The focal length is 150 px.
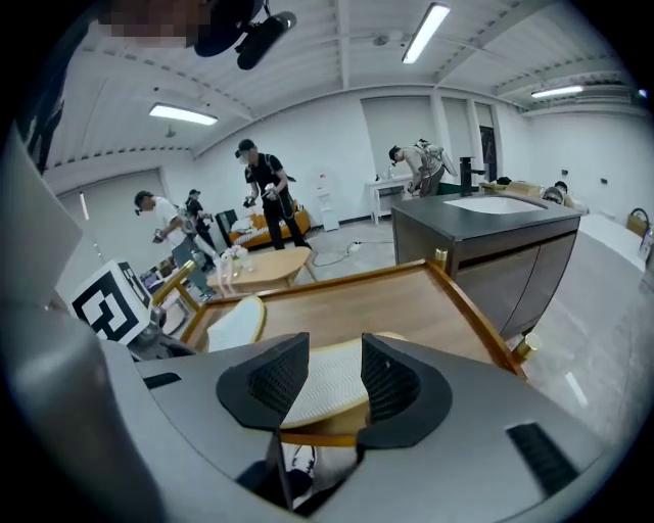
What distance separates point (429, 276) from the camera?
29.4 cm

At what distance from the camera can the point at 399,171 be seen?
278.4cm

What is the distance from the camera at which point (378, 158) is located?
2.691m

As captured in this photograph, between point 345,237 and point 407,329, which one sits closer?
point 407,329

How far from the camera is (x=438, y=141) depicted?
2.390 metres

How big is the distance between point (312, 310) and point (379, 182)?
271.7 centimetres

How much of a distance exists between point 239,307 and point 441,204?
2.332 ft

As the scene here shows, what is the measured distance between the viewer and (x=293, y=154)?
105.67 inches

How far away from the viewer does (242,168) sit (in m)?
2.818

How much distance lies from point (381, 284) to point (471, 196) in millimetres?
660

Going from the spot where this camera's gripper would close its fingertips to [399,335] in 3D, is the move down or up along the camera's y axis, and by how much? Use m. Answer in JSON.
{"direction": "down", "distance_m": 0.058}

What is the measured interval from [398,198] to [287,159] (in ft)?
7.589

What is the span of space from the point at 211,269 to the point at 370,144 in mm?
4188

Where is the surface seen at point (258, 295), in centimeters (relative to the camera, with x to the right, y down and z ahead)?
(-19.2, 8.7, 35.9)

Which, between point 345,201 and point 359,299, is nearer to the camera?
point 359,299

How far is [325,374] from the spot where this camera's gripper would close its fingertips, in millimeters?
117

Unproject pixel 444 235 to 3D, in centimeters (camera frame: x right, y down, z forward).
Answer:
(23.5, -5.5, 29.2)

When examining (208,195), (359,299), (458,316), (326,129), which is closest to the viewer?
(458,316)

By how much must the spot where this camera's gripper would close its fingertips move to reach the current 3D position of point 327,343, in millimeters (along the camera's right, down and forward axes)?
(-5, 81, 126)

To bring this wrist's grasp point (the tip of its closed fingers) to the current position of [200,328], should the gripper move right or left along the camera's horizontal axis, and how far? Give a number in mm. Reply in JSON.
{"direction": "left", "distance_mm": 348}

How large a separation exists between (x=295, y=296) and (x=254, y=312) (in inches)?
3.89

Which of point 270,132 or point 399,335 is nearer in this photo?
point 399,335

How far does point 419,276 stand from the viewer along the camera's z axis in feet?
0.994

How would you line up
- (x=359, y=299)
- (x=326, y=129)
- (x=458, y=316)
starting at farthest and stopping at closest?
(x=326, y=129) → (x=359, y=299) → (x=458, y=316)

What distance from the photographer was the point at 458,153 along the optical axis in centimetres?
243.3

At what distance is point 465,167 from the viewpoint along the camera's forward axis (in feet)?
1.653

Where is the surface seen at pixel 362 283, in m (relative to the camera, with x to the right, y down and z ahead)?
(0.060, 0.049, 0.333)
